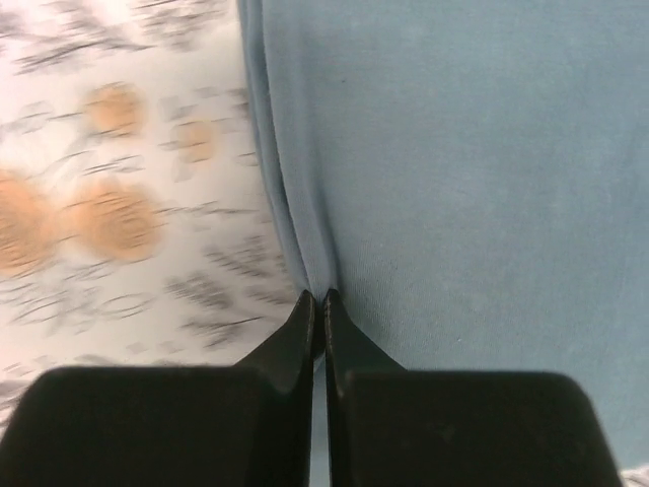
The picture puts pixel 38,78 at a depth of 12.6 cm.
From where the picture was taken, pixel 618,137 is about 15.3 cm away.
Looking through the camera, pixel 470,317 is about 16.9 cm away.
Looking at pixel 481,305 and pixel 30,188, what sits nearer the lens is pixel 30,188.
Pixel 618,137 lies at a distance from pixel 30,188 of about 21.6 cm.
The distance from pixel 38,78 to pixel 602,147 is 20.3 cm.
Going straight from pixel 481,305 to pixel 470,317 covers 0.7 cm.
